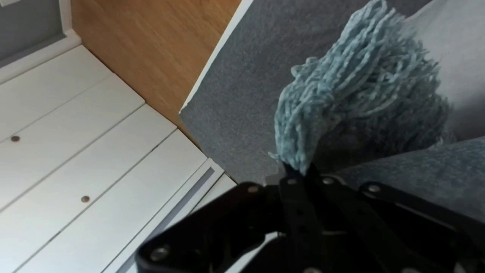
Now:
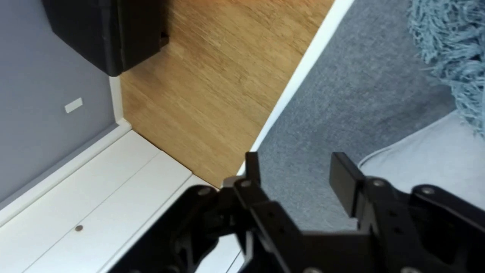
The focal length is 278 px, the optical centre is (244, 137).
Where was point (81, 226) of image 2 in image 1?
[17, 137]
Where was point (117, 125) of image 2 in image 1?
[64, 36]
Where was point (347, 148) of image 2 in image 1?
[286, 74]
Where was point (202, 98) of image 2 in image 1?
[161, 17]
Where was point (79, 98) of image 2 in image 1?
out of view
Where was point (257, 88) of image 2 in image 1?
[218, 14]
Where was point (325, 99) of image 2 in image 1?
[272, 17]
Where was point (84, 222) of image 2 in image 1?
[21, 133]
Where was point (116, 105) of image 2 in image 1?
[64, 13]
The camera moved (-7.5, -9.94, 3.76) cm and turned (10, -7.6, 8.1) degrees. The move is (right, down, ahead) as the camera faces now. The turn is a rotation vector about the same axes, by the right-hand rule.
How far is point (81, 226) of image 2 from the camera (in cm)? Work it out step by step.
Same point in image 1: (17, 137)
Lens distortion: small
Without the rotation = (17, 137) rotated by (-10, 7.6, -8.1) degrees = (74, 211)
Disparity in y = 211 − 226 = -15 px
Pixels from centre = 211 − 137 = 74 px
Depth = (focal length × move down − pixels from centre × move ahead) / disparity = (278 × (-9.94) − 74 × 3.76) / (-15) = (-2763.32 − 278.24) / (-15) = -3041.56 / (-15) = 202.8 cm
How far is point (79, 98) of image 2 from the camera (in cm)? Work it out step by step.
Same point in image 1: out of view, so can't triangulate
Depth by eye ≈ 195.3 cm
